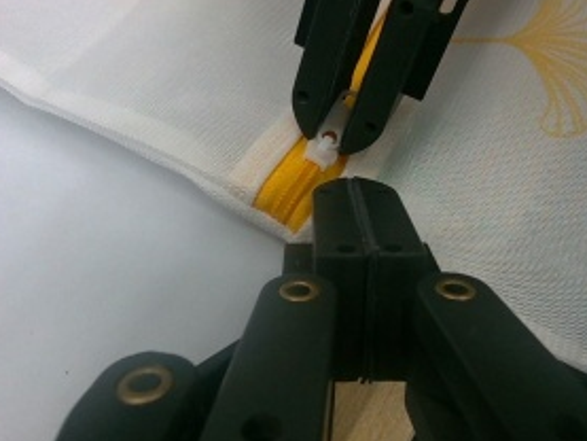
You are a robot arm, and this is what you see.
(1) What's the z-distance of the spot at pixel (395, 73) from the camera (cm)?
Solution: 9.9 centimeters
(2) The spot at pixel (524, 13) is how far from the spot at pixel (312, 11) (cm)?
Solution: 7.6 centimeters
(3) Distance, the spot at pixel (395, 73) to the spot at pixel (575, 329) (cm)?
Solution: 6.6 centimeters
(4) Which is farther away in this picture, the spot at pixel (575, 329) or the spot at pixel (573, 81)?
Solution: the spot at pixel (573, 81)
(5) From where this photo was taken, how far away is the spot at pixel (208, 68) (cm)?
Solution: 13.4 centimeters
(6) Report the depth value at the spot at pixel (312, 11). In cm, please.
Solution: 10.5 centimeters
